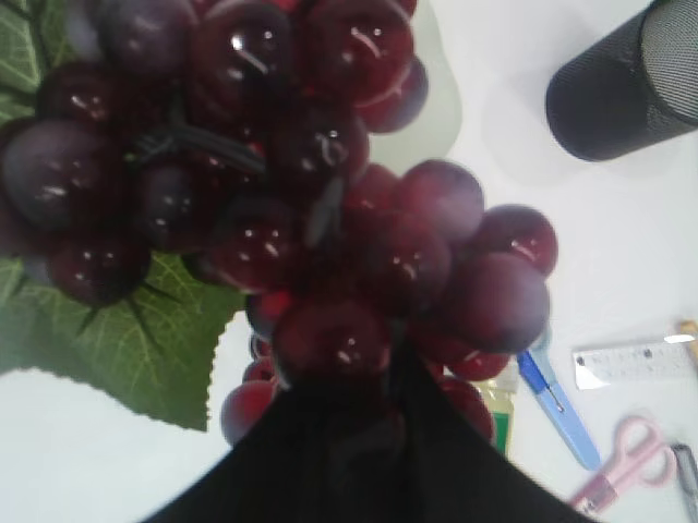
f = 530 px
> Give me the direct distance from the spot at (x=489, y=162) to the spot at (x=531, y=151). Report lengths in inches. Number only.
1.4
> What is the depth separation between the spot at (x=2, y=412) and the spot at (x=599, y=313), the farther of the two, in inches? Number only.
2.5
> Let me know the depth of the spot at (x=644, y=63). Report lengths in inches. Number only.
11.9
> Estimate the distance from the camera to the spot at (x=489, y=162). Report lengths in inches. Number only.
15.5
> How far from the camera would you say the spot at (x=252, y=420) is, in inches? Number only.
5.0
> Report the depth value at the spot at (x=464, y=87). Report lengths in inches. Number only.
15.5
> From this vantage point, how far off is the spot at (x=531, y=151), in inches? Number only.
15.7
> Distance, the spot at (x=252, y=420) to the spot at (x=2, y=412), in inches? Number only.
11.4
